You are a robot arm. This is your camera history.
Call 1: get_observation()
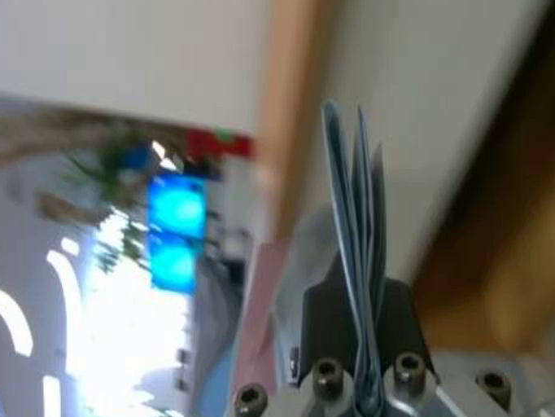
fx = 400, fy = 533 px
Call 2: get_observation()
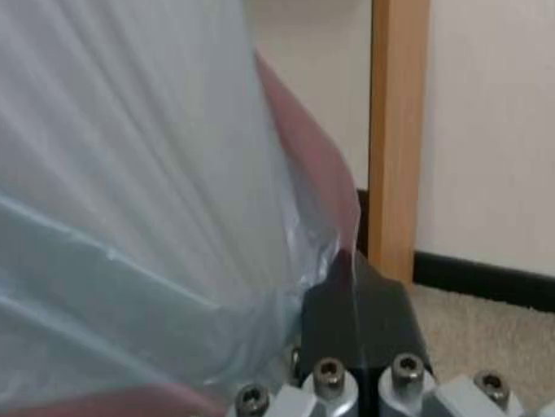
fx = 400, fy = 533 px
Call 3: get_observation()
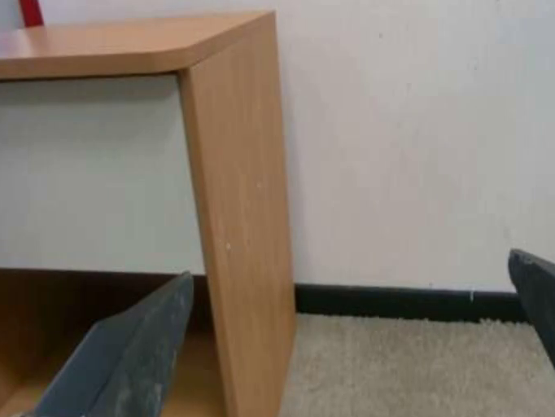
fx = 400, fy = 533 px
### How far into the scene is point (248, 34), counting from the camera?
~53cm

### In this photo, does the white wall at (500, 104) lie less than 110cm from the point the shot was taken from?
Yes

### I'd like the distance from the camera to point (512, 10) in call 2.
~58cm

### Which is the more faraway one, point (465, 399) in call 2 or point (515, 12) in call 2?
Point (515, 12) in call 2

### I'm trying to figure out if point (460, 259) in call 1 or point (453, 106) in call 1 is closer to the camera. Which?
Point (453, 106) in call 1

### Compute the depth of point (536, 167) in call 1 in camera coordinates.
~53cm

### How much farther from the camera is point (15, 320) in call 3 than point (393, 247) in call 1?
22cm

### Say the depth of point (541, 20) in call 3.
~61cm

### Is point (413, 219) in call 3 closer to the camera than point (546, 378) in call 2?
No

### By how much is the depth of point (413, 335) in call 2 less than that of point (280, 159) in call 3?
57cm

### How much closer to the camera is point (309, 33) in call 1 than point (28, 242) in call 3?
20cm

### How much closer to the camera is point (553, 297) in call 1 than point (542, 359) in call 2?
8cm

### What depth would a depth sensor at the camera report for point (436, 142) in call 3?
~71cm

